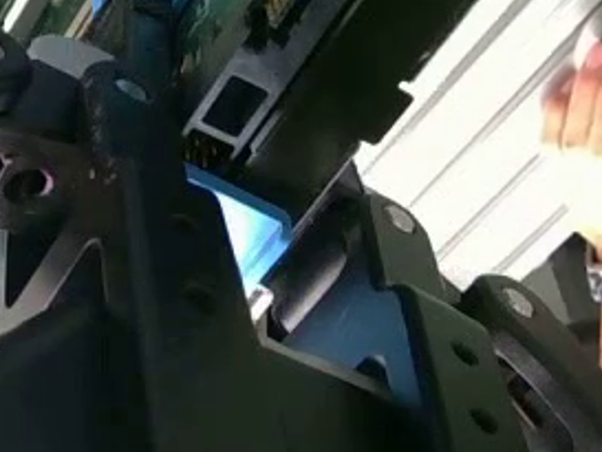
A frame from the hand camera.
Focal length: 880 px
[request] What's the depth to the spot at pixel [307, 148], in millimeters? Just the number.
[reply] 126
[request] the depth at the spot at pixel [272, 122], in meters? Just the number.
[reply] 0.123
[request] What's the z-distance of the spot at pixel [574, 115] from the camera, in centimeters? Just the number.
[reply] 48.3
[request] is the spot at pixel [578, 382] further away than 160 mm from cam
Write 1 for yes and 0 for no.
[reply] 0
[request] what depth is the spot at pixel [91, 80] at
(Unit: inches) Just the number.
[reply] 4.6
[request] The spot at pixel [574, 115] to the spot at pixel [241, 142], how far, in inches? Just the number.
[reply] 15.4
